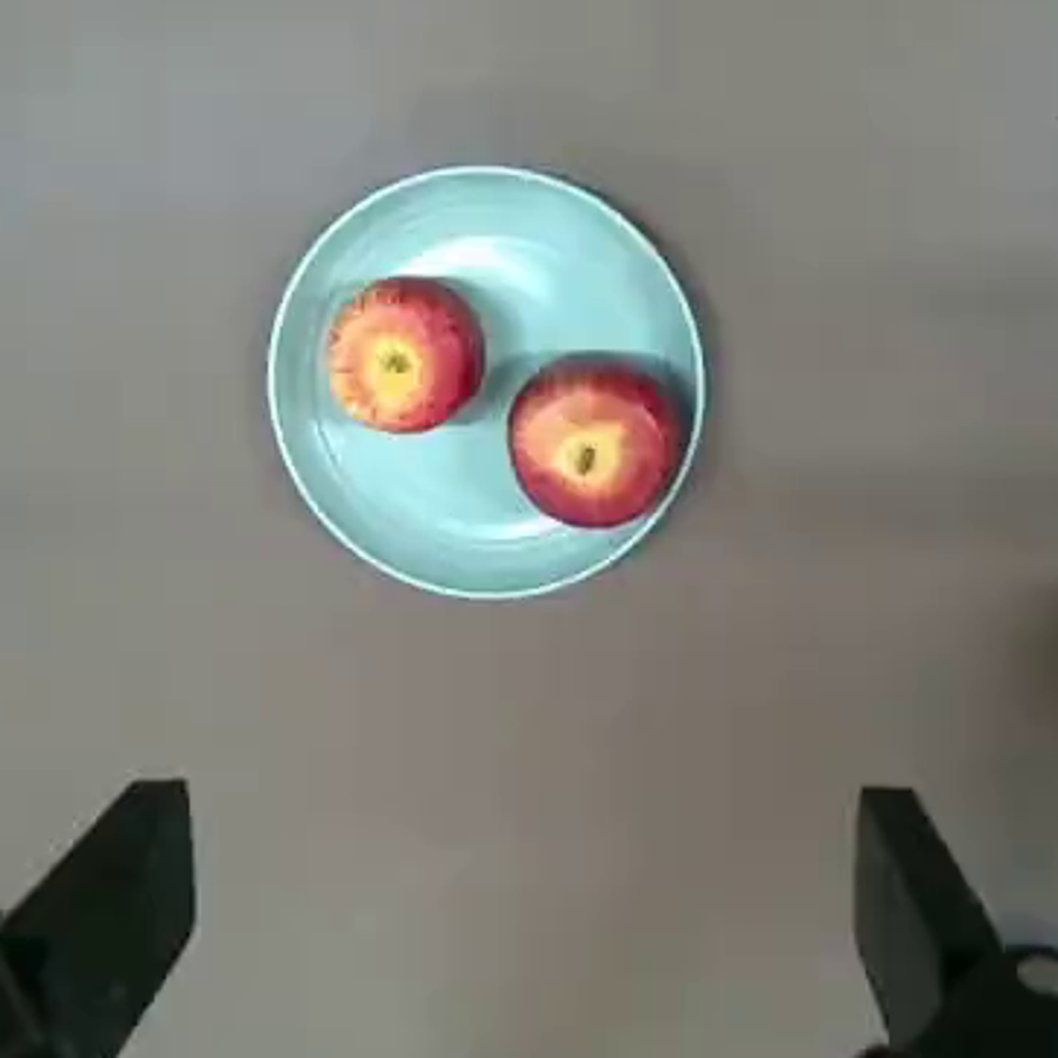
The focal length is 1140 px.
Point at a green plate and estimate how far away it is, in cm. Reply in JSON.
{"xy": [558, 275], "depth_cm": 52.3}
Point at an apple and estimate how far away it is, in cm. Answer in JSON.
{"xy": [406, 333], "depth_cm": 47.2}
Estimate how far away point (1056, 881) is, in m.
0.579
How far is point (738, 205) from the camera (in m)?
0.522
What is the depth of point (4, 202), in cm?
53.5
